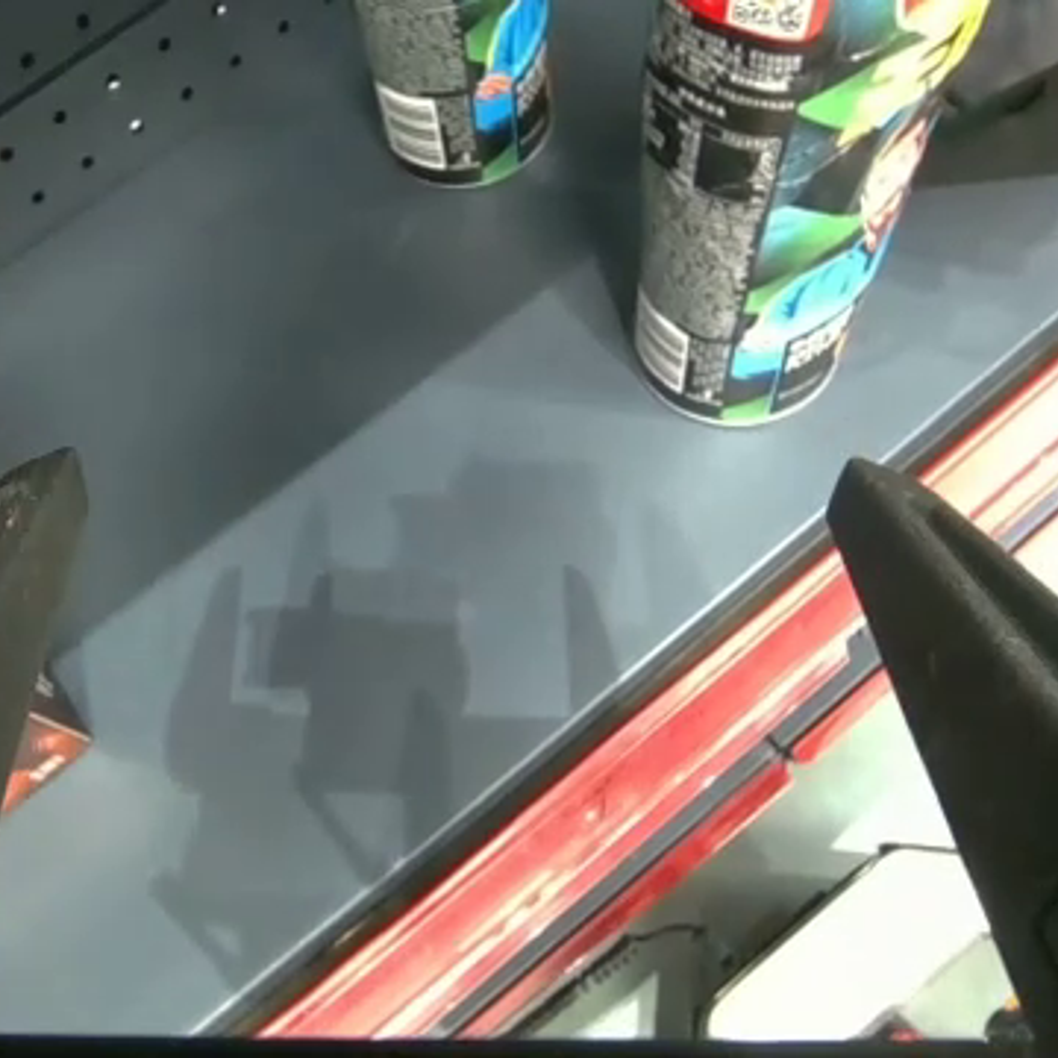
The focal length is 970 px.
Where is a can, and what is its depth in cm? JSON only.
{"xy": [456, 48], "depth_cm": 30.8}
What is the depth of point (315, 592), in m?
0.316
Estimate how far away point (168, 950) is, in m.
0.279
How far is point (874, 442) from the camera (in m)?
0.305
